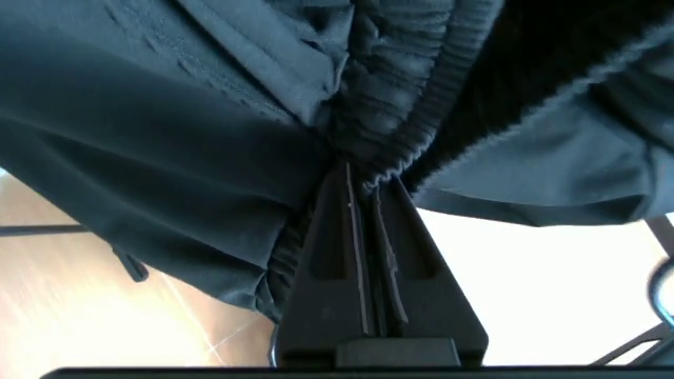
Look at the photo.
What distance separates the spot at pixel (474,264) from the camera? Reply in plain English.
Looks like 43.5 inches.
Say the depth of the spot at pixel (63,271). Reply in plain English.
Maybe 42.6 inches.
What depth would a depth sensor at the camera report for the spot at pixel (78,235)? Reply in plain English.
Roughly 43.1 inches from the viewpoint.
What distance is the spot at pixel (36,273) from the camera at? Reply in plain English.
42.2 inches.
